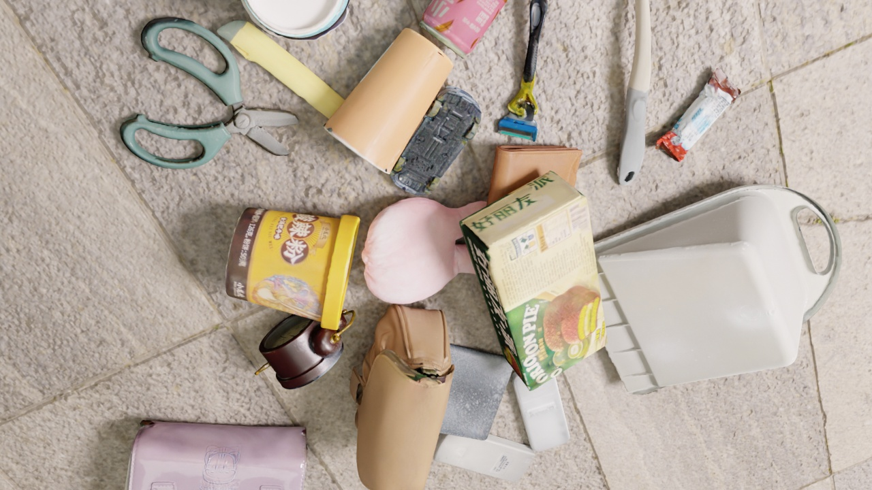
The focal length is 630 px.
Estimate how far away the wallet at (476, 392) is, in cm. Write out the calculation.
Edges: (482, 351), (468, 437)
Physical span parallel to the image plane: about 11.0 cm
Apparent span = sqrt((482 - 468)^2 + (437 - 351)^2) = 87 px
Distance = focal length * physical span / apparent span = 630 * 11.0 / 87 = 79.7 cm
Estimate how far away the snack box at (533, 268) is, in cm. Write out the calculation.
Edges: (515, 190), (574, 364)
Physical span parallel to the image plane: about 19.9 cm
Apparent span = sqrt((574 - 515)^2 + (364 - 190)^2) = 184 px
Distance = focal length * physical span / apparent span = 630 * 19.9 / 184 = 68.1 cm
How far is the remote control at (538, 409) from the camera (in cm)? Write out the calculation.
Edges: (517, 375), (536, 452)
Physical span parallel to the image plane: about 10.3 cm
Apparent span = sqrt((536 - 517)^2 + (452 - 375)^2) = 79 px
Distance = focal length * physical span / apparent span = 630 * 10.3 / 79 = 82.1 cm
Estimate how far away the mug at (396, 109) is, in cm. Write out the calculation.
Edges: (432, 42), (354, 152)
Physical span parallel to the image plane: about 13.0 cm
Apparent span = sqrt((432 - 354)^2 + (152 - 42)^2) = 135 px
Distance = focal length * physical span / apparent span = 630 * 13.0 / 135 = 60.7 cm
